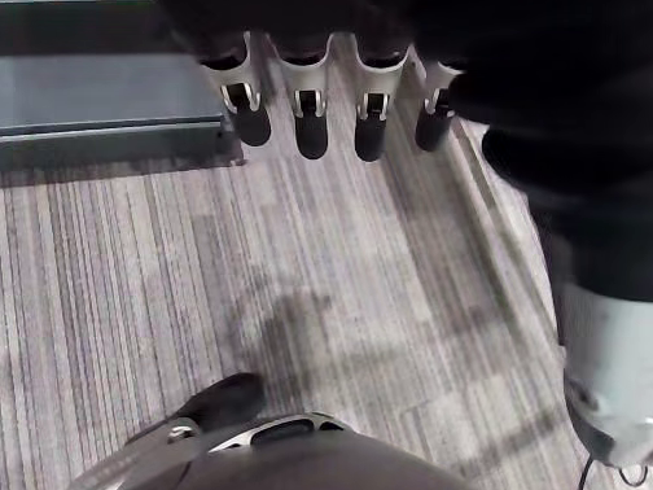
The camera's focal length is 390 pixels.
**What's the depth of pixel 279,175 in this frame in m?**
0.679 m.

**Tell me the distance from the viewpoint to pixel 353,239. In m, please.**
0.676 m.

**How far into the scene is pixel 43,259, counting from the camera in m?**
0.575 m.

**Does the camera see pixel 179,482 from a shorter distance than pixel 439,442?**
Yes.

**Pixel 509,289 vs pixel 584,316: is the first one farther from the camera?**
Yes.

